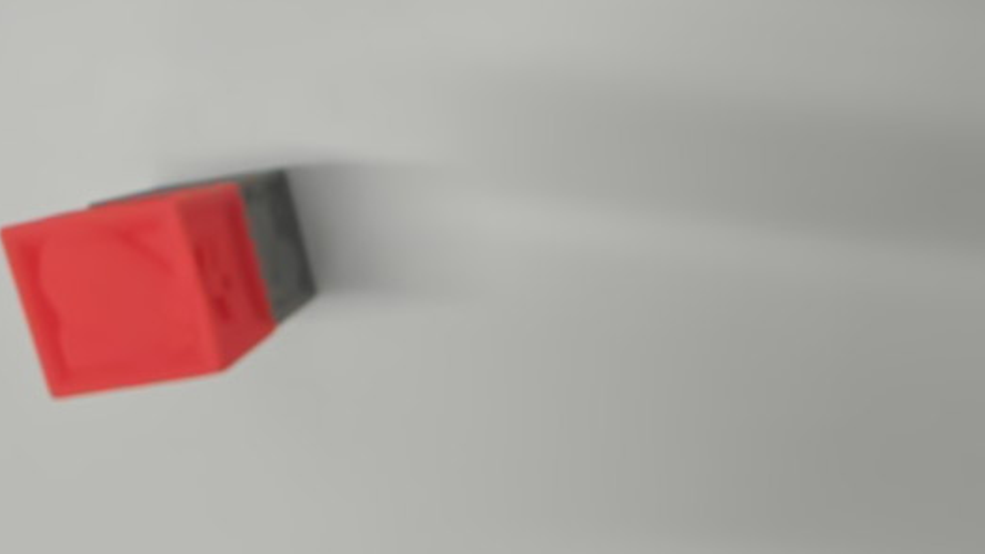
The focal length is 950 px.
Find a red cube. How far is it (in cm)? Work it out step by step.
Position in the image: (130, 294)
Edge pixels: (27, 311), (262, 267)
Apparent size = √((262 − 27)² + (311 − 267)²) = 239 px
Real size ≈ 7.4 cm
Depth = focal length × real size / apparent size = 950 × 7.4 / 239 = 29.4 cm
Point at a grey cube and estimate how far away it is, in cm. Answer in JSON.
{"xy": [281, 244], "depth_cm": 36.5}
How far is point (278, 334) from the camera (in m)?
0.40
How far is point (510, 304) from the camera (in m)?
0.39
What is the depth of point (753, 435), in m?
0.41
